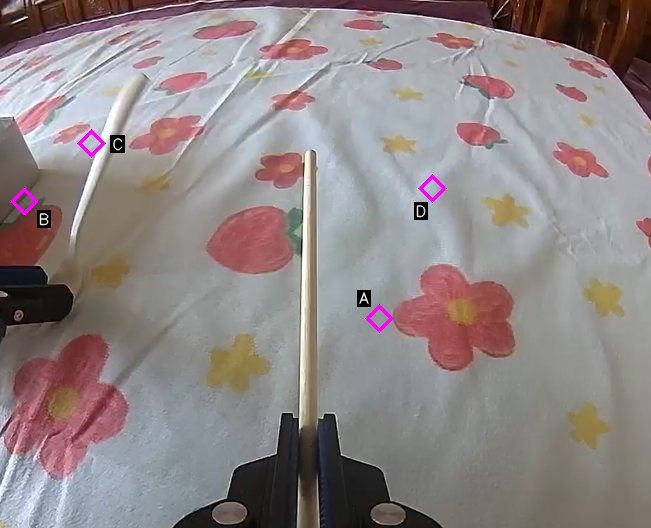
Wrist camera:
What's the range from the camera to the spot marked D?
24.5 centimetres
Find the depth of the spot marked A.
18.5 centimetres
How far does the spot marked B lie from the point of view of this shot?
26.3 centimetres
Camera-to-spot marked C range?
30.5 centimetres
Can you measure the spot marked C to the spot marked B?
7.3 centimetres
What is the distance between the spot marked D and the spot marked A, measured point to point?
9.9 centimetres
